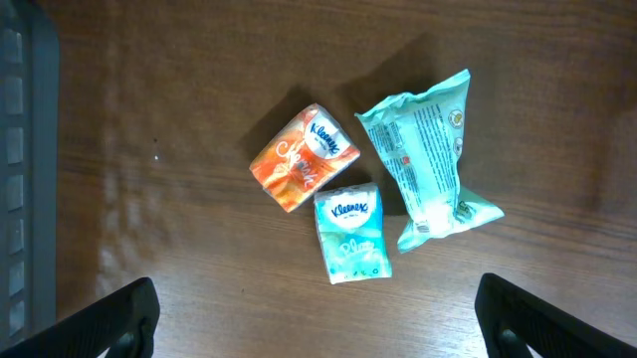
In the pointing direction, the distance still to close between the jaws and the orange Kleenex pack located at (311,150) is 16.5cm.
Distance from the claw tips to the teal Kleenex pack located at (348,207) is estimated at 15.8cm.
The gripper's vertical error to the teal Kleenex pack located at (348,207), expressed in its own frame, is 5.7cm down.
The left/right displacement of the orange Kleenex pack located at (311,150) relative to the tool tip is 0.7cm left.
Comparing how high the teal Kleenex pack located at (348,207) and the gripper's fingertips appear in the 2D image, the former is higher.
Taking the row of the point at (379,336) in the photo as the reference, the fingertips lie above it.
